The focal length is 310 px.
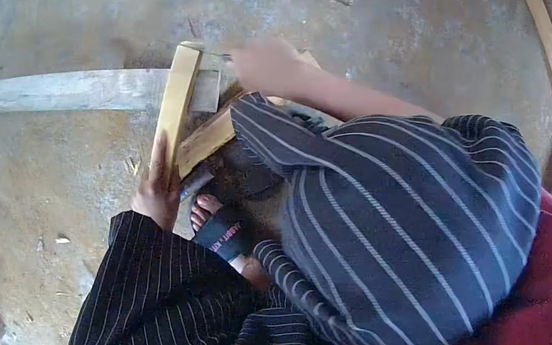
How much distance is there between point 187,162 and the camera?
20.62 inches

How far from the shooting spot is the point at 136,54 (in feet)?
1.588

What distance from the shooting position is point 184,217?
1.875ft

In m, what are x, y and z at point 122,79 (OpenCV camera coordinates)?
(-0.257, -0.151, 0.449)

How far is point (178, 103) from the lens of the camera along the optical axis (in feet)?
1.462

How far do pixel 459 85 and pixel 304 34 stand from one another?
0.365m

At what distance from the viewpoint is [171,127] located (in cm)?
45.8

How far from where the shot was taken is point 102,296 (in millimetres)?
304

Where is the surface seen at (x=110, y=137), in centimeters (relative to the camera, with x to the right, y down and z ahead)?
(-31.6, -6.6, 52.5)

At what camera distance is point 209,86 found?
462 mm

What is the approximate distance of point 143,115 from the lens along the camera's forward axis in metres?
0.518

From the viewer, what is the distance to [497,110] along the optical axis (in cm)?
60.6

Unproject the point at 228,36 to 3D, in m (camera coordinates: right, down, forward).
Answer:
(-0.088, -0.233, 0.492)
